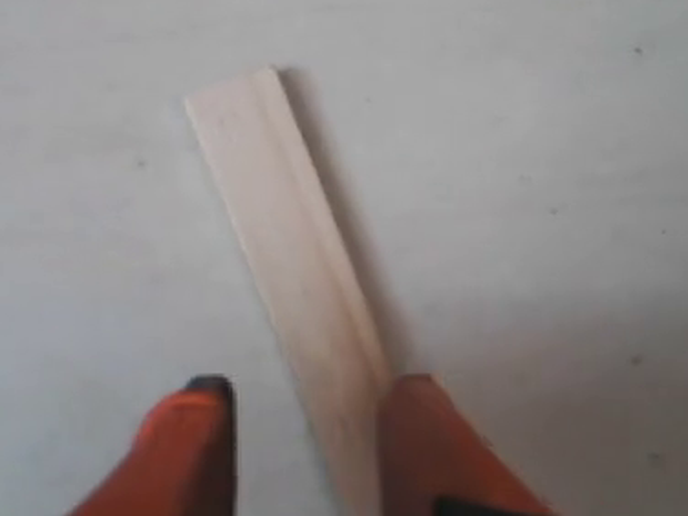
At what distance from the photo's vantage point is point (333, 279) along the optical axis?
0.171 meters

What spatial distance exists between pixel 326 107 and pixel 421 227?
0.098 feet

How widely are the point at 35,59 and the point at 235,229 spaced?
0.159ft

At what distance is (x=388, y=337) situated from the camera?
6.84 inches

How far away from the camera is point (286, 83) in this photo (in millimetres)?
171

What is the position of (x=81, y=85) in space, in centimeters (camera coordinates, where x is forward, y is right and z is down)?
(16.4, -4.9, -3.2)

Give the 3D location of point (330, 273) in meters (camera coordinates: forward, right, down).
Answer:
(0.171, -0.003, 0.003)

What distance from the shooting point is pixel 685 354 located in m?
0.184

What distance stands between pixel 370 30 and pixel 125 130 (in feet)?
0.168

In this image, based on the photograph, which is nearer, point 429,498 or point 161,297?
point 429,498

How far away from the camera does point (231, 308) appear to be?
0.169 metres

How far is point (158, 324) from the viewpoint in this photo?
0.547 ft

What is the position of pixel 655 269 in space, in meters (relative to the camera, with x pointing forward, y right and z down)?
(0.183, 0.062, 0.002)

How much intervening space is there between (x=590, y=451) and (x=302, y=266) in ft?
0.218

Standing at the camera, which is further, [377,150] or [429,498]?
[377,150]

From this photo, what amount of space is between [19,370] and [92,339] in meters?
0.014

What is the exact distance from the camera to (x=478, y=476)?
9.2 cm

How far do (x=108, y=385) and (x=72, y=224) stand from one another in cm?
3.0

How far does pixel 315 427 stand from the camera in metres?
0.169

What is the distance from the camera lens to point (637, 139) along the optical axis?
0.596 feet
